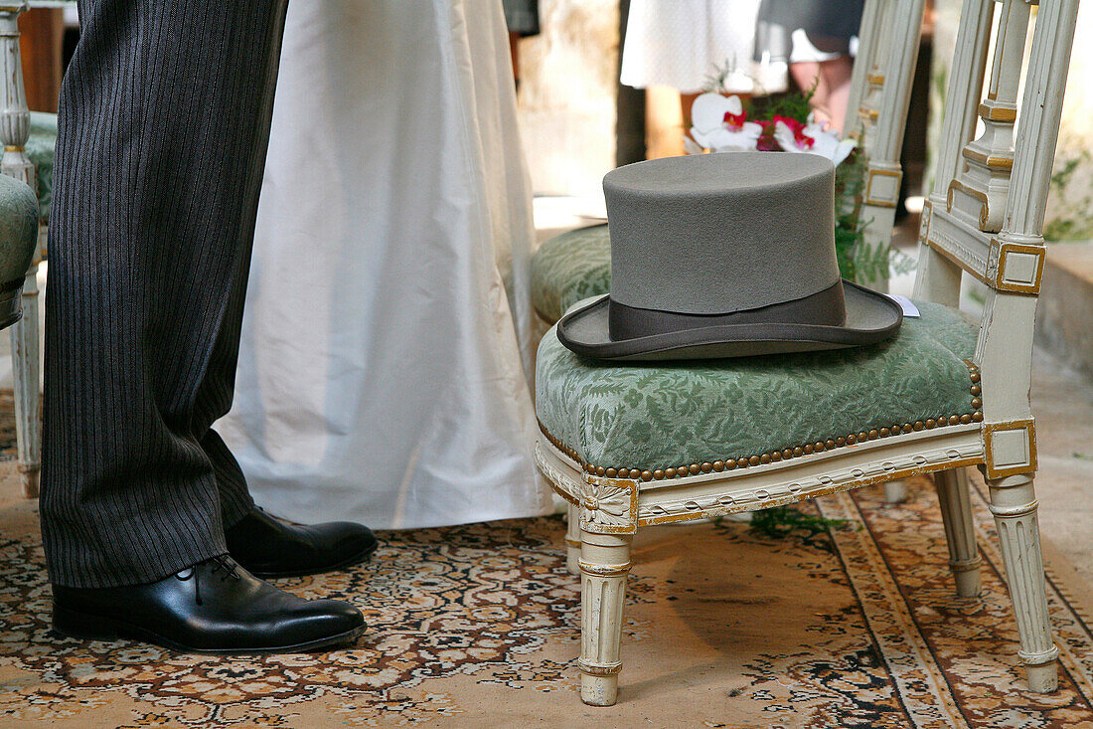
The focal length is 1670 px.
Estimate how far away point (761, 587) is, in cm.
175.7
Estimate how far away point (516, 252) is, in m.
1.964
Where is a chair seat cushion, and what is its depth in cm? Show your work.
Position in the image: (758, 398)
Opposite edges: (539, 421), (975, 374)
Span in the image = √((975 − 539)² + (421 − 374)²) = 439 px
Physical span ≈ 38.2 cm
Distance = focal length × physical span ÷ span in the image = 1670 × 38.2 ÷ 439 = 145.3 cm
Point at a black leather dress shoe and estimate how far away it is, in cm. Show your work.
Position in the image: (207, 614)
Opposite edges: (54, 606), (362, 621)
Span in the image = √((362 − 54)² + (621 − 606)²) = 308 px
Physical span ≈ 29.1 cm
Distance = focal length × physical span ÷ span in the image = 1670 × 29.1 ÷ 308 = 157.8 cm
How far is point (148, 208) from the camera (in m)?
1.515
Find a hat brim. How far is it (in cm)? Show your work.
Position in the image: (734, 336)
Opposite edges: (560, 339), (902, 319)
Span in the image = √((902 − 560)² + (339 − 319)²) = 343 px
Physical span ≈ 29.6 cm
Distance = focal length × physical span ÷ span in the image = 1670 × 29.6 ÷ 343 = 144.1 cm
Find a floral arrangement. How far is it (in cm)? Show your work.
Position in the image: (806, 139)
Opposite edges: (709, 91), (904, 262)
Span in the image = √((904 − 709)² + (262 − 91)²) = 259 px
Physical span ≈ 30.4 cm
Distance = focal length × physical span ÷ span in the image = 1670 × 30.4 ÷ 259 = 196.0 cm
